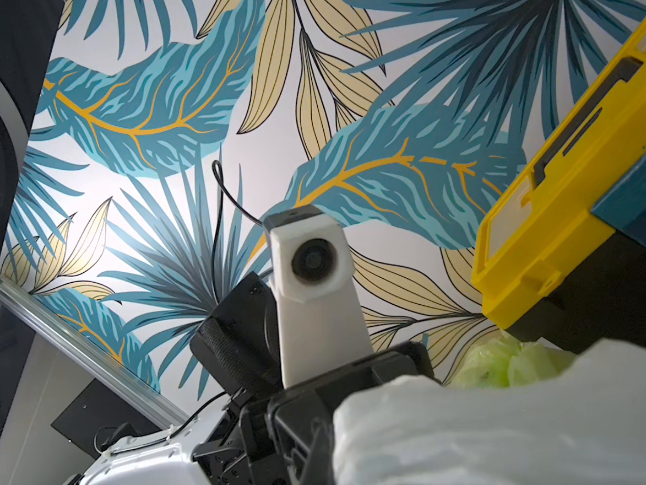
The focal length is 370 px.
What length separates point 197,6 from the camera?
0.587 m

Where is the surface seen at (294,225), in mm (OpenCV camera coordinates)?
(-12, -7, 158)

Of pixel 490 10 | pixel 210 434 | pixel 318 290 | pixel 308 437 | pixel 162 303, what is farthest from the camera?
pixel 162 303

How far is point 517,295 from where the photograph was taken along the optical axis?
35.9 cm

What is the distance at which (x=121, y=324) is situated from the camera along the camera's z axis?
771 millimetres

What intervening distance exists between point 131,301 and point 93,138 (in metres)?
0.293

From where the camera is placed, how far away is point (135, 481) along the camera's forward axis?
0.340 m

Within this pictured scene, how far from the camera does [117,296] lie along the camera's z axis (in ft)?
2.482

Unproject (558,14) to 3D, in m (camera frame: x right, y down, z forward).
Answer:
(0.316, -0.286, 0.480)

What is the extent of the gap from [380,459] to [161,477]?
32.8 centimetres

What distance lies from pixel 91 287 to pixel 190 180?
31.8 centimetres

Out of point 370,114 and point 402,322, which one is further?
point 402,322

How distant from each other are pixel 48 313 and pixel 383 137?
2.530ft

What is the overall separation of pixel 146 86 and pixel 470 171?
547 mm

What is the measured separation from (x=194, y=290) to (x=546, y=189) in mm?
594

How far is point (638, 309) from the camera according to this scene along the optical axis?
1.070 ft

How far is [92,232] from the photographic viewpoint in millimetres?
735

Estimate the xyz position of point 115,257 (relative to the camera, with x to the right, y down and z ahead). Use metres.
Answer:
(-0.400, 0.026, 0.735)

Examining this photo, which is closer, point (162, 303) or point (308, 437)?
point (308, 437)

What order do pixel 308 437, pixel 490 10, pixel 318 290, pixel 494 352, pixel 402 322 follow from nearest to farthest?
1. pixel 308 437
2. pixel 318 290
3. pixel 494 352
4. pixel 490 10
5. pixel 402 322

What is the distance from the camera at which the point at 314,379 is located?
0.596 ft

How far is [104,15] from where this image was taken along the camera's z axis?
24.75 inches

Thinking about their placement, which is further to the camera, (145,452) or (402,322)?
(402,322)
